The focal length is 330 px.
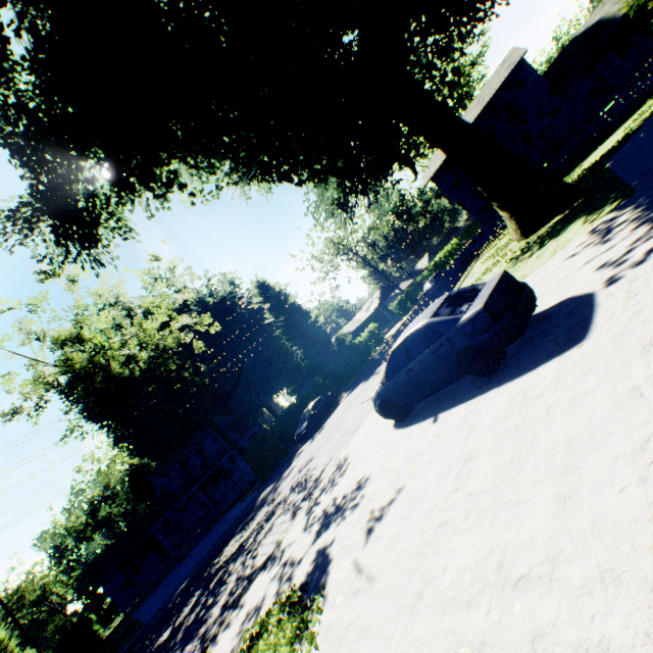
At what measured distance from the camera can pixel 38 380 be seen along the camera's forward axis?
76.4 ft

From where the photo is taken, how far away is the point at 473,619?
265cm

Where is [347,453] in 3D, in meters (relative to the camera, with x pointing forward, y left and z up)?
(10.74, -0.69, -4.18)

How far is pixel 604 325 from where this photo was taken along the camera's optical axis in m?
4.40

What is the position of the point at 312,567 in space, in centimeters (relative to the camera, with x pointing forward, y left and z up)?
(597, 25, -441)

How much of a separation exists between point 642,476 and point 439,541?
214 cm

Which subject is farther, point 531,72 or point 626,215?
point 531,72

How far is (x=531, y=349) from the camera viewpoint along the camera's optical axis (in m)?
5.66

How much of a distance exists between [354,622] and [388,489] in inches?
92.0

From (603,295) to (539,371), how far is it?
64.6 inches

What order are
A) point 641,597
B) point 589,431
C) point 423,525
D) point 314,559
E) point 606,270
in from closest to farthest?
point 641,597
point 589,431
point 423,525
point 606,270
point 314,559

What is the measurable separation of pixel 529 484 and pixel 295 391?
230 ft

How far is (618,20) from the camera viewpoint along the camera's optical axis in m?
20.4

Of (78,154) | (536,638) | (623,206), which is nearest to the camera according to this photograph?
(536,638)

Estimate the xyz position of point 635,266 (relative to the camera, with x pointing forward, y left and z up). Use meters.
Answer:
(4.96, -4.69, 0.91)

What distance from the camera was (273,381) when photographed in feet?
230

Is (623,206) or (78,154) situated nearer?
(623,206)

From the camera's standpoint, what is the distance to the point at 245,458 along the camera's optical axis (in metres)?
26.3

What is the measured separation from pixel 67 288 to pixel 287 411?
18.7m

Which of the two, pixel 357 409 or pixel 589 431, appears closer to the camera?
pixel 589 431

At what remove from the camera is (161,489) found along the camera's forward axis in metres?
43.5

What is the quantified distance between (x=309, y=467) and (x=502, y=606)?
494 inches

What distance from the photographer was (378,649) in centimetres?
322
